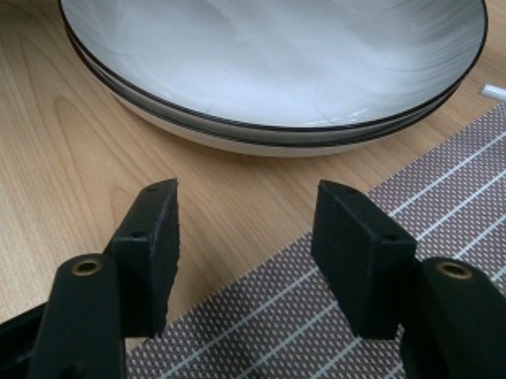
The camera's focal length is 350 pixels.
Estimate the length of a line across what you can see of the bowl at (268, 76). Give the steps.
Real size ≈ 12.7 cm
Edges: (99, 78), (463, 78)
Apparent size = 463 − 99 = 364 px
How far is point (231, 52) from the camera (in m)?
0.169
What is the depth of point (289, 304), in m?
0.118
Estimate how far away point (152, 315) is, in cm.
7.2
